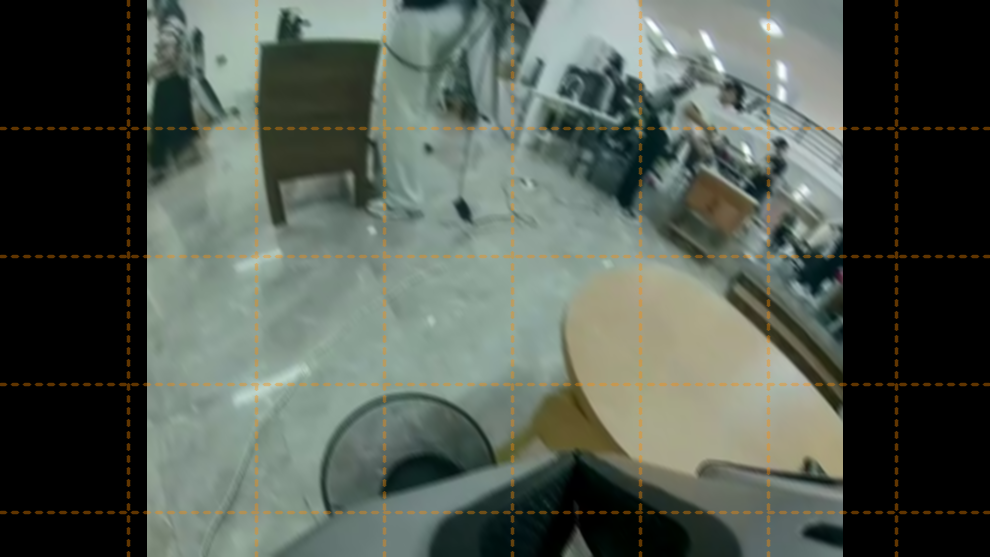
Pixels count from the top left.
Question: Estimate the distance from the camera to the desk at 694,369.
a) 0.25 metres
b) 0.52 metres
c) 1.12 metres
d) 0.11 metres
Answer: a) 0.25 metres

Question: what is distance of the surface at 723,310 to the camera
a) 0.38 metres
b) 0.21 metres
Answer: a) 0.38 metres

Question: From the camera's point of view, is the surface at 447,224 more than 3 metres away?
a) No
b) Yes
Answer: a) No

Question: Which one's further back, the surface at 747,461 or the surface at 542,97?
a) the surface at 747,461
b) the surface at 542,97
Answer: b) the surface at 542,97

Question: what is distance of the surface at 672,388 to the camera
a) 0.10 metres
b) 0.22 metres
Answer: b) 0.22 metres

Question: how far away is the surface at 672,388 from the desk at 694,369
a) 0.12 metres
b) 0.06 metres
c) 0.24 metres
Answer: b) 0.06 metres

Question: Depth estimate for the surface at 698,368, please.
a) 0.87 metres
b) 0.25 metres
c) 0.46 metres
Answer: b) 0.25 metres

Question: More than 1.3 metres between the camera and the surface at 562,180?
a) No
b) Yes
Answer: b) Yes

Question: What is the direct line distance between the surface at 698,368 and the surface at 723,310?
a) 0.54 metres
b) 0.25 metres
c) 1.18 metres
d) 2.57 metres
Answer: b) 0.25 metres

